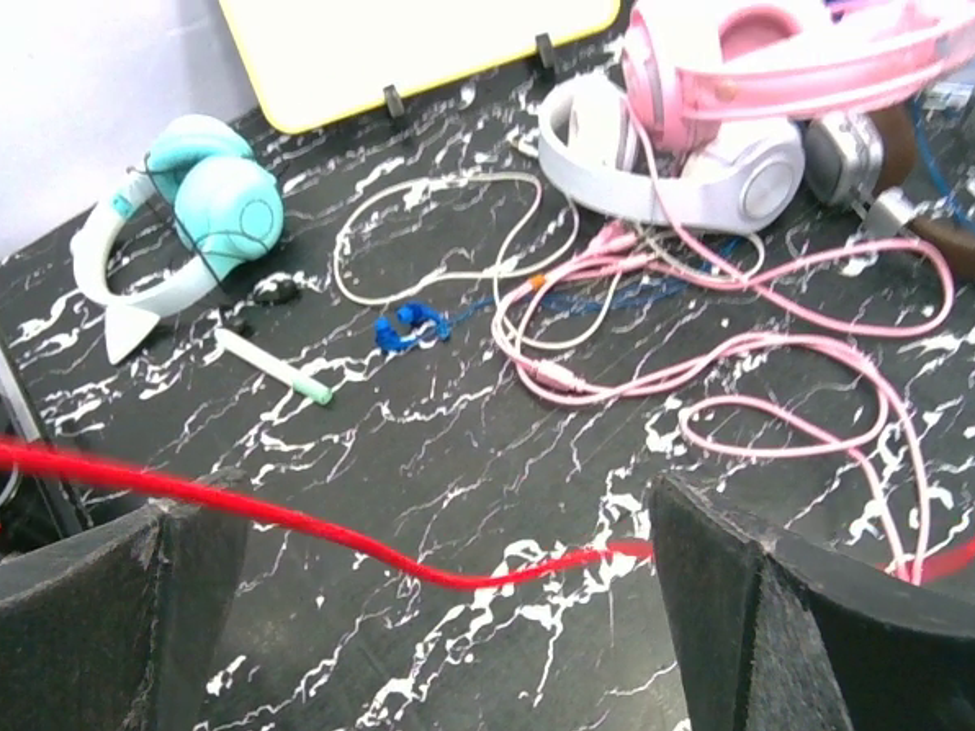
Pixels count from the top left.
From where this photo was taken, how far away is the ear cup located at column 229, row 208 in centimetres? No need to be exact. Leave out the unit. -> 55
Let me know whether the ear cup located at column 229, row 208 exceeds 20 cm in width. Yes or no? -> no
